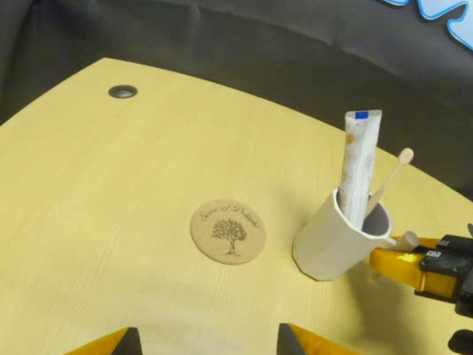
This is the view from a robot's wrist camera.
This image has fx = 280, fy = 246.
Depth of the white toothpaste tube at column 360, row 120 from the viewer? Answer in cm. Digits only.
23
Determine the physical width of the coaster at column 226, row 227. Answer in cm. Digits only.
9
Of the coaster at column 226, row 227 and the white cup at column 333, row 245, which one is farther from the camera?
coaster
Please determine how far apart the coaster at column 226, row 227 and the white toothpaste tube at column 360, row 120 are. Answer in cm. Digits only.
21
